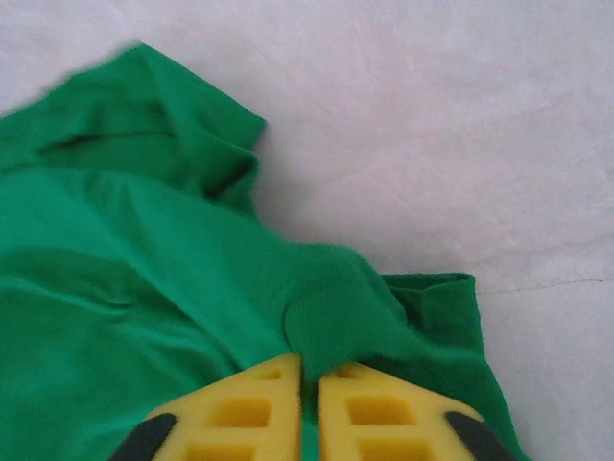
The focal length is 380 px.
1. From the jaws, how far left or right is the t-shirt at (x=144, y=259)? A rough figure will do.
left: 7 centimeters
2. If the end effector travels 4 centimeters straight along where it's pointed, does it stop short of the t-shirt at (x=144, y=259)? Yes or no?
yes
